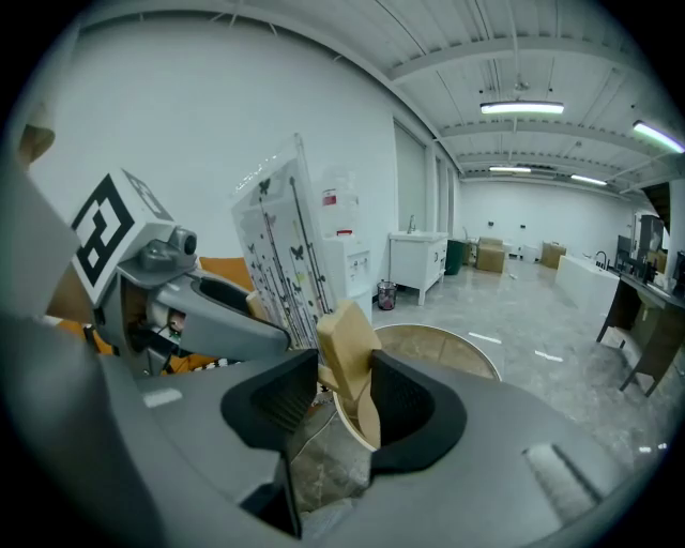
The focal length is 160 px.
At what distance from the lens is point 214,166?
0.638 meters

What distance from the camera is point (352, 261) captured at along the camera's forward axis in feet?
3.446

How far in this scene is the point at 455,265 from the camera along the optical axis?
8.207 ft

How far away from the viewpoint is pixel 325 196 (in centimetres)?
99.5

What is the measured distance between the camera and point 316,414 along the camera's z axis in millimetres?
654

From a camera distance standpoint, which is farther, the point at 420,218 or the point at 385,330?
the point at 420,218

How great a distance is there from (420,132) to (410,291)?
2780 millimetres

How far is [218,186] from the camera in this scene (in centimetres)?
68.2

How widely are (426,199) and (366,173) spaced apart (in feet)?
7.616

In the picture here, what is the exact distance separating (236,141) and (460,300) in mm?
2593

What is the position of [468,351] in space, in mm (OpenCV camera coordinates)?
(519, 335, 535)

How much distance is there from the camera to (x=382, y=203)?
168.0cm

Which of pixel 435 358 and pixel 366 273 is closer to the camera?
pixel 435 358

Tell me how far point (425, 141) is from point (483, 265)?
281.3cm

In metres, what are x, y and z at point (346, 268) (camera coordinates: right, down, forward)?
(0.015, -0.022, 1.026)

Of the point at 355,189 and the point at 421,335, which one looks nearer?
the point at 421,335

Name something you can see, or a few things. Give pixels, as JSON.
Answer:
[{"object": "clear panel", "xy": [282, 247]}]

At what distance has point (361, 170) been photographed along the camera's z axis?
1376 millimetres
